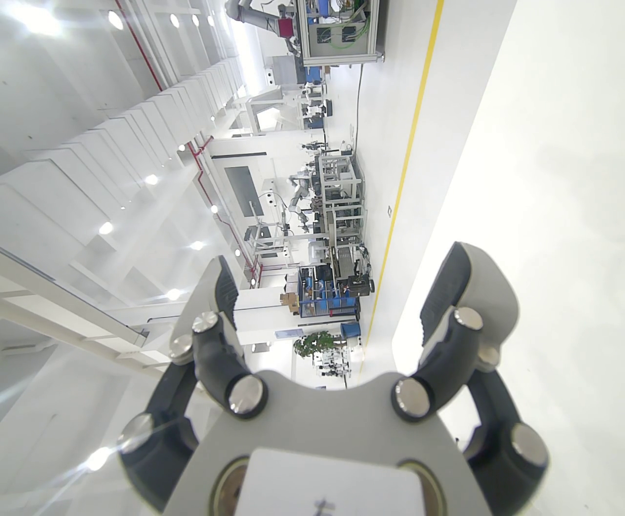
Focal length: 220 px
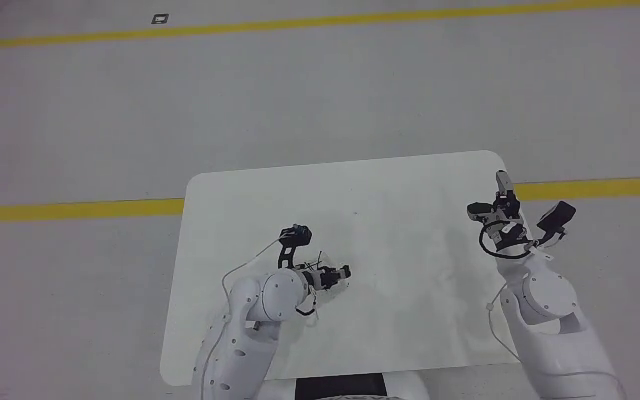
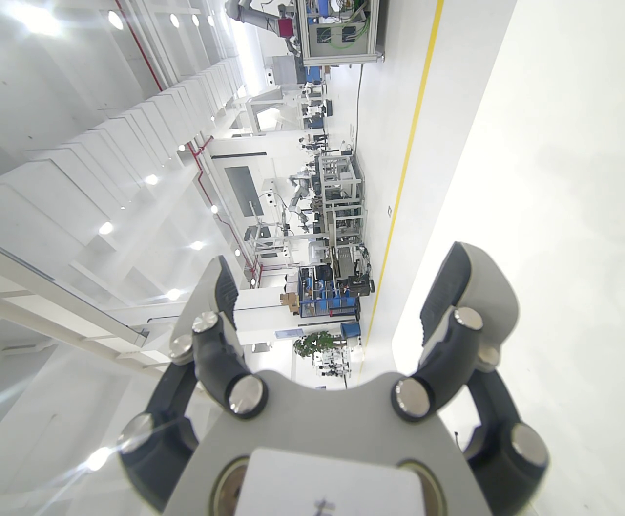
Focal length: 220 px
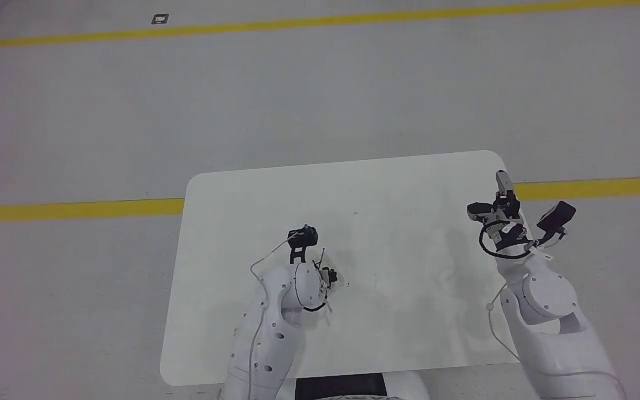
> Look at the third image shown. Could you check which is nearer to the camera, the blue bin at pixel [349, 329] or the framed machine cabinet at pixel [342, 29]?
The framed machine cabinet, I think.
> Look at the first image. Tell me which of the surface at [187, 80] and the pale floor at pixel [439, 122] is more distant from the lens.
The surface at [187, 80] sits farther back.
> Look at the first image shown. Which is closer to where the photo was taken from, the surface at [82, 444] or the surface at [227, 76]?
Pretty sure it's the surface at [82, 444].
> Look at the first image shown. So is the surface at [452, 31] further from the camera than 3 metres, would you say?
no
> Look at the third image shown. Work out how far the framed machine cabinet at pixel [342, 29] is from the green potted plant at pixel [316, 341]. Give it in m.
approx 6.25 metres
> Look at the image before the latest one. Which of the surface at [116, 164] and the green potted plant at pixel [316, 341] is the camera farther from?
The green potted plant at pixel [316, 341] is further.
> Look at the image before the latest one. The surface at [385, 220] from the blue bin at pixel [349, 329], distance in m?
They're about 3.90 metres apart.
